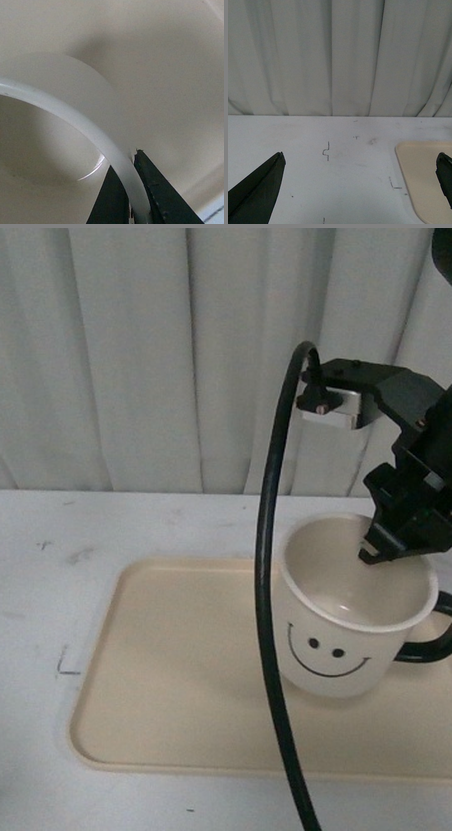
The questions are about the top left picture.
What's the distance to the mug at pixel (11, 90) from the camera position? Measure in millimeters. Maybe 65 millimeters.
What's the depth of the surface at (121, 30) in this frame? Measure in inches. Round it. 8 inches, roughly.
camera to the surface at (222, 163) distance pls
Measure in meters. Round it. Maybe 0.22 meters.
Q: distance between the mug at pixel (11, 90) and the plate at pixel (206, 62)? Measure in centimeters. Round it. Best guess: 17 centimeters.
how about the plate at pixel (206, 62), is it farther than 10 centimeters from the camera Yep
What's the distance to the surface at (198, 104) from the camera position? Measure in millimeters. Approximately 212 millimeters.
